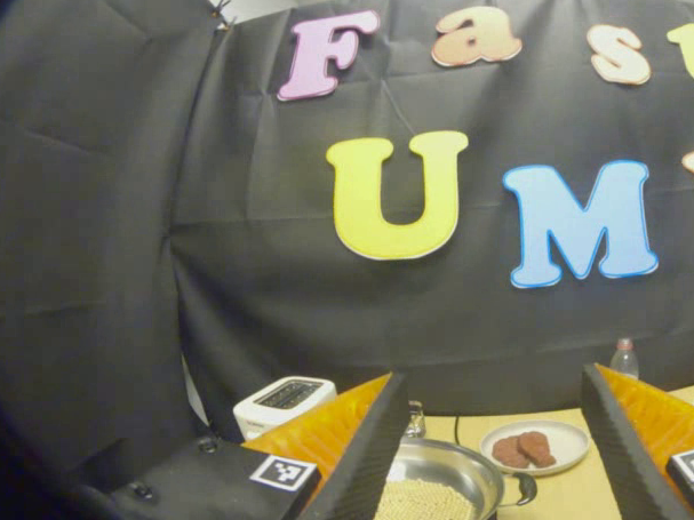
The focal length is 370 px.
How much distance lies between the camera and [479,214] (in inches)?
29.89

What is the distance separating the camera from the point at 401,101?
848 millimetres

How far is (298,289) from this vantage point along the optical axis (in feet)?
2.990

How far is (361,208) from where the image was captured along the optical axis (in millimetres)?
851

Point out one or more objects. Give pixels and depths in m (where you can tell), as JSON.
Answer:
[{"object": "toaster", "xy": [284, 402], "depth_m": 0.649}, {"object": "pot", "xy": [433, 506]}]

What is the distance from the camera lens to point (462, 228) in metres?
0.773

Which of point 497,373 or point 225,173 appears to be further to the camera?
point 225,173

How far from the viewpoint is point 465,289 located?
77.5 centimetres

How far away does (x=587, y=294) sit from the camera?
2.190 ft

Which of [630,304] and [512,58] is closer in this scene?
[630,304]

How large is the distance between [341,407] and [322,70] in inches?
42.28

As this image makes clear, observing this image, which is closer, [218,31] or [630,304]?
[630,304]

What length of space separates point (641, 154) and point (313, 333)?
95.1cm

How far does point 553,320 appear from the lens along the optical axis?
2.295 feet

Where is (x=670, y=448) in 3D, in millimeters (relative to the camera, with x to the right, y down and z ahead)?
(73, 62, 54)

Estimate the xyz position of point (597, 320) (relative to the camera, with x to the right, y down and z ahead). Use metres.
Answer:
(0.533, 0.173, 0.657)

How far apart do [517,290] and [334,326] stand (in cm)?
44.4

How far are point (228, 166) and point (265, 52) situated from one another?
0.468 m
